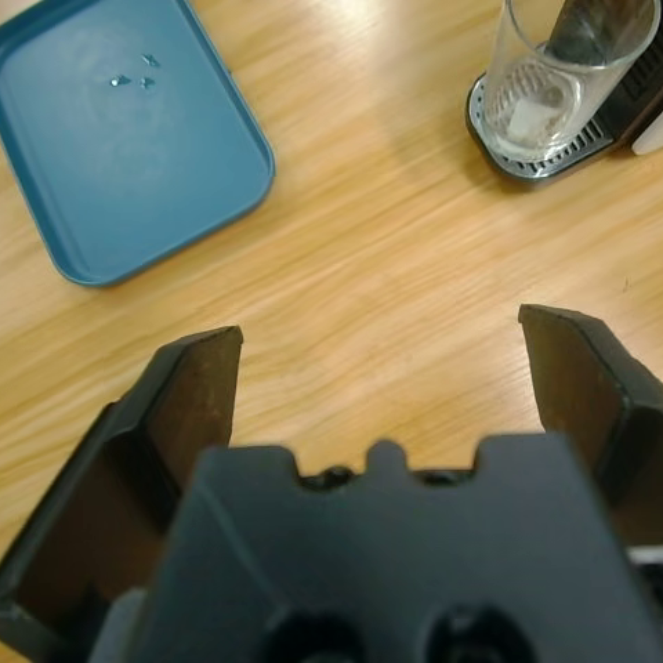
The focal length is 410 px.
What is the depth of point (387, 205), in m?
0.290
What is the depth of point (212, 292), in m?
0.288
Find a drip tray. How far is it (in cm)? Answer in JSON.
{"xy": [594, 137], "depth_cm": 26.2}
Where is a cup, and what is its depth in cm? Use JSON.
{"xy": [560, 75], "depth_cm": 19.1}
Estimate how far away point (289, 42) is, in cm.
30.5
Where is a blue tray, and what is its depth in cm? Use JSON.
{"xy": [137, 148], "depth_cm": 29.8}
